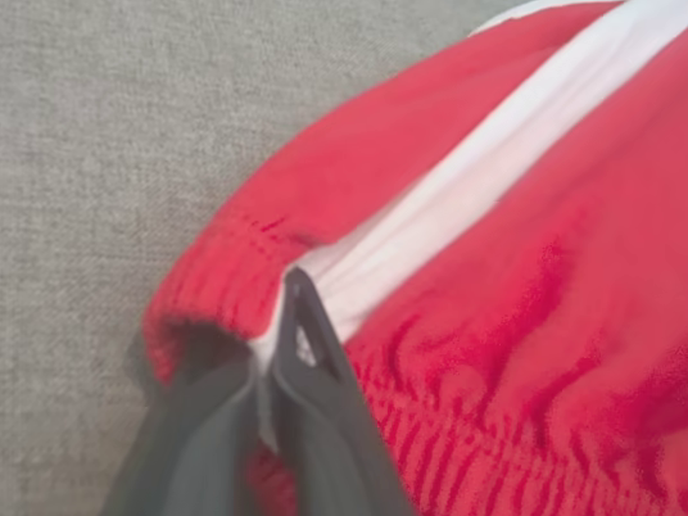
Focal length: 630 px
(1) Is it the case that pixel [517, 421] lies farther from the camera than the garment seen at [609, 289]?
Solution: no
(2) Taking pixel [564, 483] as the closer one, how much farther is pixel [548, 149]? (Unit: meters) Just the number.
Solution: 0.045
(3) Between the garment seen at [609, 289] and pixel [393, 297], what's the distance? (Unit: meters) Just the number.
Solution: 0.064
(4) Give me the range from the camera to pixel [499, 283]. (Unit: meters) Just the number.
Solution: 0.145
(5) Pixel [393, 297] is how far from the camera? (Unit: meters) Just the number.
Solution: 0.127
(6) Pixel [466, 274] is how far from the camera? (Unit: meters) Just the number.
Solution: 0.140
